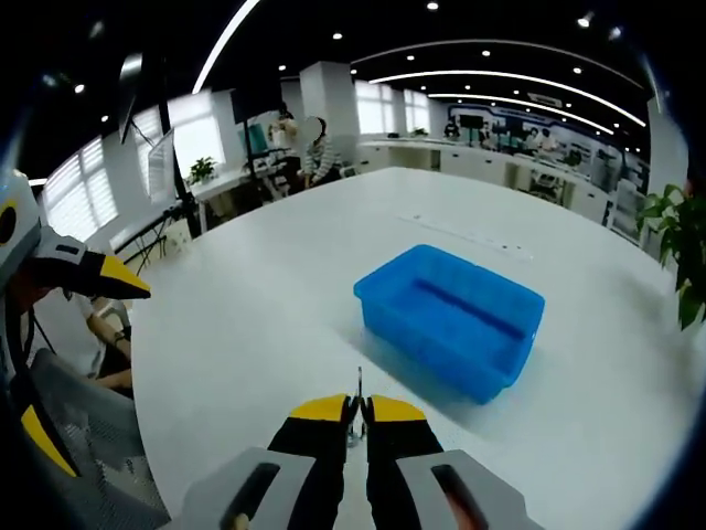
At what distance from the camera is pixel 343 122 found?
344.1 cm

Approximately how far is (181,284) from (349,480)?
0.437 metres

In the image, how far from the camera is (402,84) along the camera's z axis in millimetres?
4168

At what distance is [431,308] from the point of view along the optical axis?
0.264m

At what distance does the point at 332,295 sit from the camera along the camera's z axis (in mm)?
303

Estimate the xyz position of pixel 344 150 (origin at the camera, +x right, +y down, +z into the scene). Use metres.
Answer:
(-0.121, -1.421, 2.264)

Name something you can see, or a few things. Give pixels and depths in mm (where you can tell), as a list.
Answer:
- tweezers (360,385)
- container (452,320): 245 mm

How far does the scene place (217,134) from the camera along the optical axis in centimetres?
294.5

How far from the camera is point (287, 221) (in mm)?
545

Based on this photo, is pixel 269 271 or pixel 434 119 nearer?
pixel 269 271

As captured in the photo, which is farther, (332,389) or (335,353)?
(335,353)

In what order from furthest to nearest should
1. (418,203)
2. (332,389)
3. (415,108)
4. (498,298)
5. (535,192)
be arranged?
1. (415,108)
2. (535,192)
3. (418,203)
4. (498,298)
5. (332,389)

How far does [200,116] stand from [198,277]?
4255 mm

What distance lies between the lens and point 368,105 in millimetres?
4061

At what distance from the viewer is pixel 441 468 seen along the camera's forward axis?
0.048 meters

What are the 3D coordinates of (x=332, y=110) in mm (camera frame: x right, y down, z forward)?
(-392, -2873, 3173)

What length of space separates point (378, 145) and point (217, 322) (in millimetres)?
3222

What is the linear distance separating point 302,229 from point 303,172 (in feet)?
6.198
